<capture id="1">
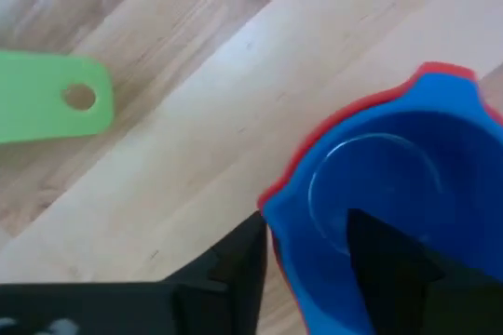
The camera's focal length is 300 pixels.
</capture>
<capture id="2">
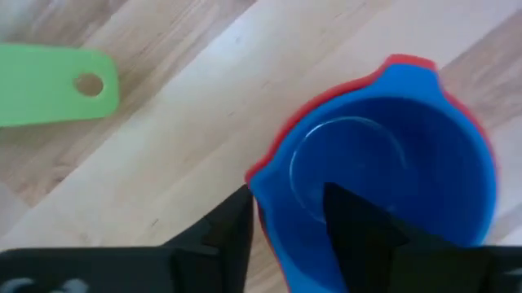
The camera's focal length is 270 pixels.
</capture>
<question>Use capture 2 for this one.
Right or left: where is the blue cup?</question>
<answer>right</answer>
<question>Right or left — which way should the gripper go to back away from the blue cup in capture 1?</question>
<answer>left</answer>
